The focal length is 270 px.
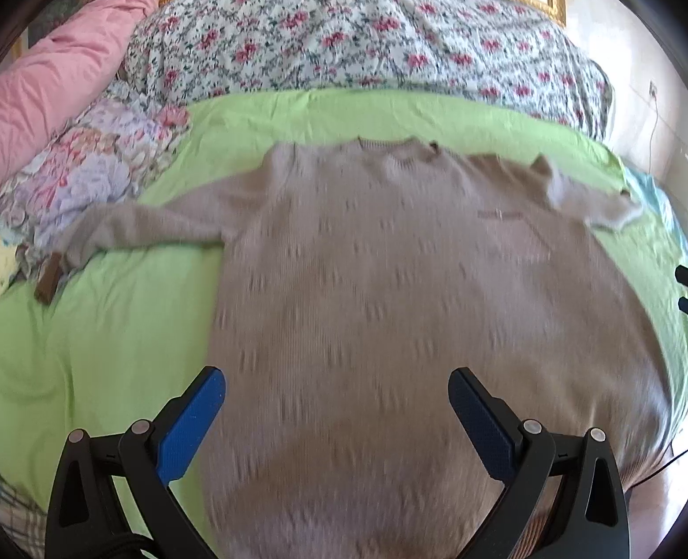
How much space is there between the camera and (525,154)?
17.32 inches

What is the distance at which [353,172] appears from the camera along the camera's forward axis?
362mm

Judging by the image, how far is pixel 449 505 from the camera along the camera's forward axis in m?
0.121

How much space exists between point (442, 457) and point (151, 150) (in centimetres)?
65.1

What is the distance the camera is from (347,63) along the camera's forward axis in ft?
1.368

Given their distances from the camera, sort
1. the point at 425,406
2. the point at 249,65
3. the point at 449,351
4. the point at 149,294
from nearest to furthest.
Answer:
the point at 425,406 → the point at 449,351 → the point at 149,294 → the point at 249,65

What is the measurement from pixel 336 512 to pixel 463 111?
67.3 centimetres

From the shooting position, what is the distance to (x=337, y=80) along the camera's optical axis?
0.449m

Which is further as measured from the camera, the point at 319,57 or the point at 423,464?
the point at 319,57

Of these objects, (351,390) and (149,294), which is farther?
(149,294)

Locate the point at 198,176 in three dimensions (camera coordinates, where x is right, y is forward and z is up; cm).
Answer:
(-25.1, 40.1, 18.2)

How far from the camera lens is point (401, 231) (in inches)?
11.22

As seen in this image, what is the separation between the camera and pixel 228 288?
240 mm

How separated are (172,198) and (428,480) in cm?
48.7

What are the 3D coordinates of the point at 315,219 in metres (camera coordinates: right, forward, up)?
(-0.032, 0.297, 0.067)

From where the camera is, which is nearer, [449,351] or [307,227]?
[449,351]

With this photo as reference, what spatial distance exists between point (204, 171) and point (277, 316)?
1.152 feet

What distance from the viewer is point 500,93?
44.0 centimetres

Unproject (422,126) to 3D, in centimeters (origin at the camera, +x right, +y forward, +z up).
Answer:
(15.6, 46.3, 30.4)

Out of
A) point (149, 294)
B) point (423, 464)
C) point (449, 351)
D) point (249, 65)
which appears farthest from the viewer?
point (249, 65)

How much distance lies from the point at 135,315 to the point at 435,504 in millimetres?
338

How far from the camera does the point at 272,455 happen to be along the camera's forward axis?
149 mm

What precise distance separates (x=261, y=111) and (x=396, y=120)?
270 millimetres
